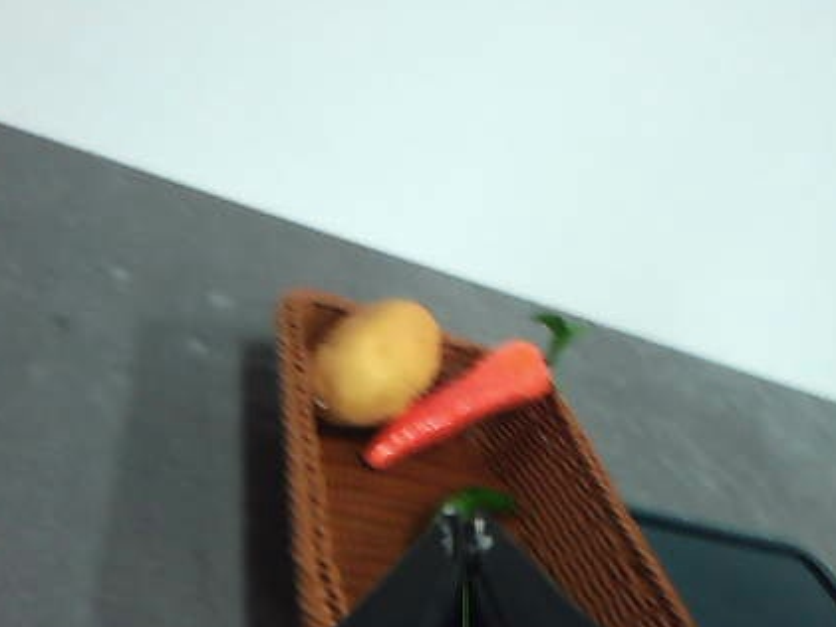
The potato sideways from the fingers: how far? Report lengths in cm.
Left: 4.7 centimetres.
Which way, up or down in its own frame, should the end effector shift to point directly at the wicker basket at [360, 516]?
Down.
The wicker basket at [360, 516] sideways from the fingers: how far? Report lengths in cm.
Left: 5.4 centimetres.
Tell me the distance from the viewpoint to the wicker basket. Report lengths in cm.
Around 46.4 centimetres.
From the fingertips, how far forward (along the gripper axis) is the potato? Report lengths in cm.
Around 34.0 centimetres.
